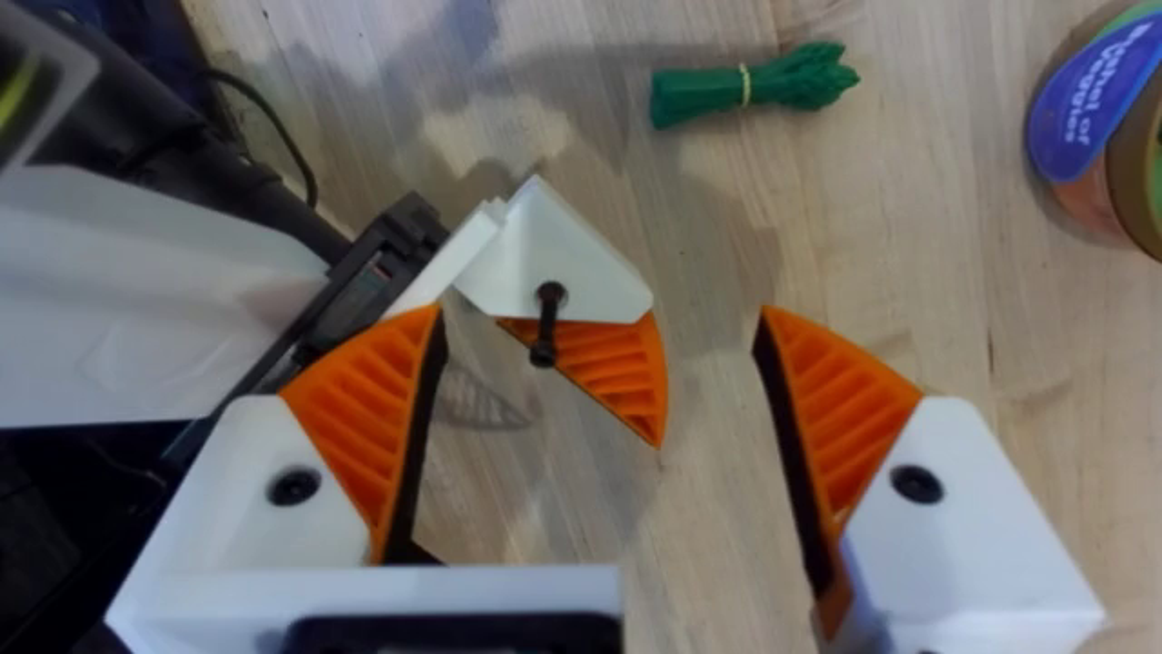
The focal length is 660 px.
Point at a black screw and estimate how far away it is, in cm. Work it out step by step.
Position in the image: (545, 318)
Opposite edges: (542, 368), (552, 283)
Apparent span = √((552 − 542)² + (368 − 283)²) = 86 px
Real span ≈ 2.7 cm
Distance from the camera = focal length × real span ÷ apparent span = 660 × 2.7 ÷ 86 = 20.7 cm
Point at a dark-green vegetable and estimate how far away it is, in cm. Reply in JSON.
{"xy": [754, 88], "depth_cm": 33.3}
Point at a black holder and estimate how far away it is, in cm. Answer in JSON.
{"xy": [373, 273], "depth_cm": 18.6}
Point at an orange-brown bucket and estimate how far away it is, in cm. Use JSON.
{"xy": [1099, 128], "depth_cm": 29.5}
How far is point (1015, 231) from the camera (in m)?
0.38
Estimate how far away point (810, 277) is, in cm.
38.8
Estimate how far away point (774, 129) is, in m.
0.36
